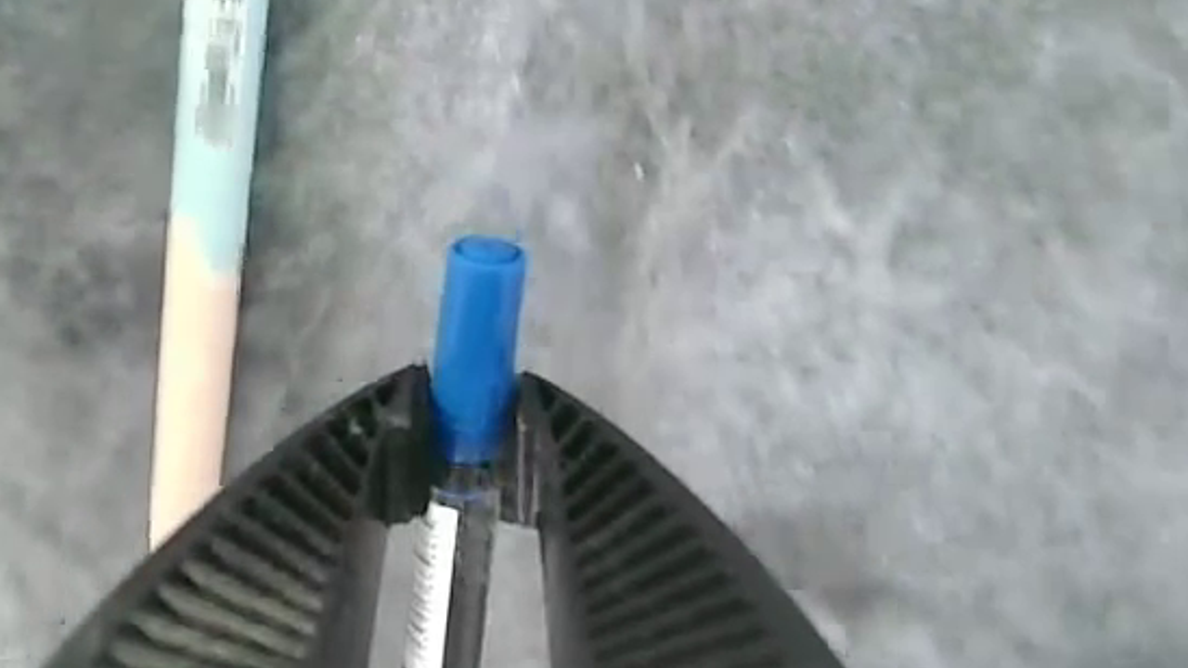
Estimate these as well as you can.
* **the blue cap seen at column 475, row 319 grasp width:** 1.0 centimetres
* **est. length of the blue cap seen at column 475, row 319:** 2.9 centimetres
* **which nearer the pencil seen at column 215, row 137 vs the blue cap seen at column 475, row 319:** The blue cap
